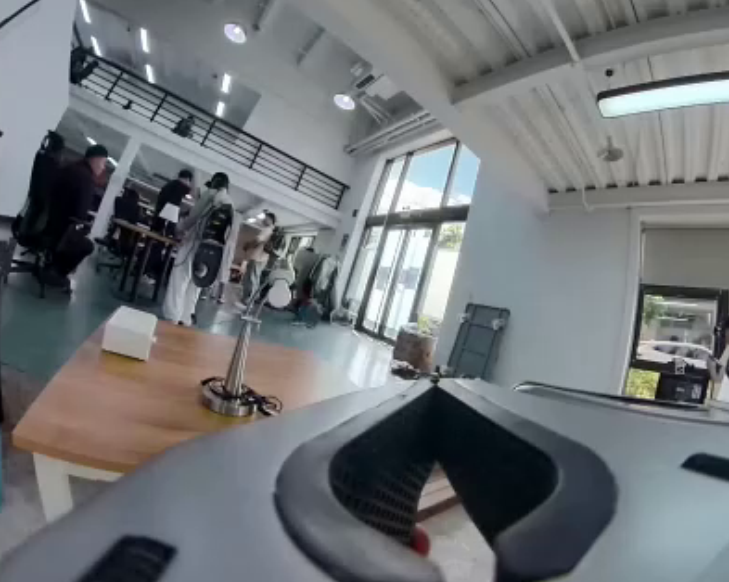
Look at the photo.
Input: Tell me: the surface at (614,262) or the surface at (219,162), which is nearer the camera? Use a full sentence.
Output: Comparing how far the surface at (614,262) and the surface at (219,162) are from the camera, the nearer is the surface at (614,262).
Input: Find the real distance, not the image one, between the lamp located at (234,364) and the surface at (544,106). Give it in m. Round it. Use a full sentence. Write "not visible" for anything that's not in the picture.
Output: The straight-line distance between the lamp located at (234,364) and the surface at (544,106) is 2.6 m.
